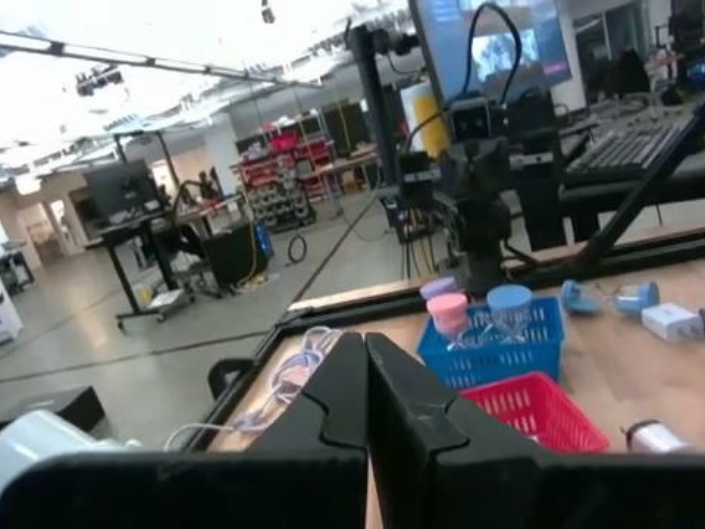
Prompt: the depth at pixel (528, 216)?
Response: ~104.3 cm

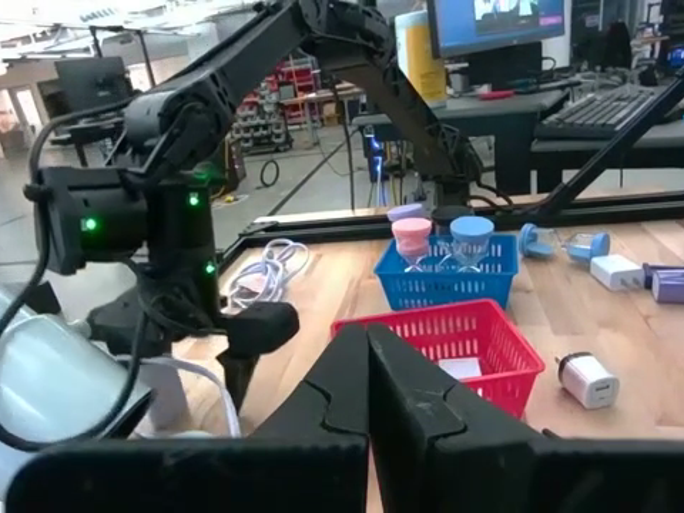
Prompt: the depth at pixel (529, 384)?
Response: ~33.5 cm

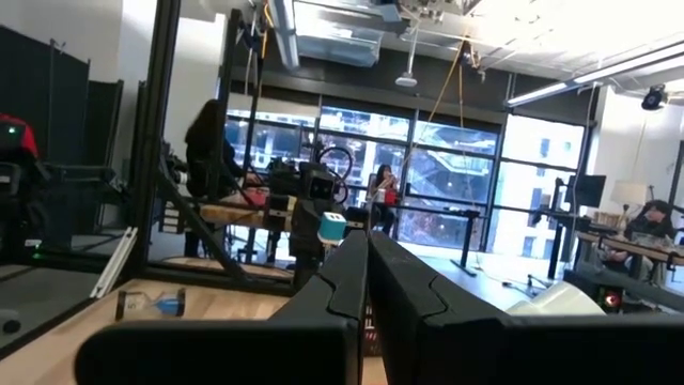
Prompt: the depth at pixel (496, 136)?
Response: ~458.1 cm

